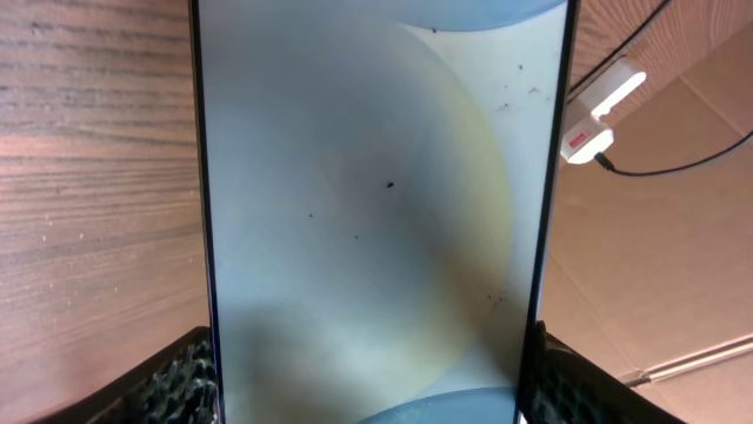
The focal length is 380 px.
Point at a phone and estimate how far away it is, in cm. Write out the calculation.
Location: (380, 104)
Edge pixels: (204, 212), (548, 212)
Size in pixels = 548 - 204 = 344 px
Real size ≈ 7.3 cm
Distance from the camera = focal length · real size / size in pixels = 380 · 7.3 / 344 = 8.1 cm
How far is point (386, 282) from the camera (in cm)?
8.4
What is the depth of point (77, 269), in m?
0.19
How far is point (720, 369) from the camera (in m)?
0.69
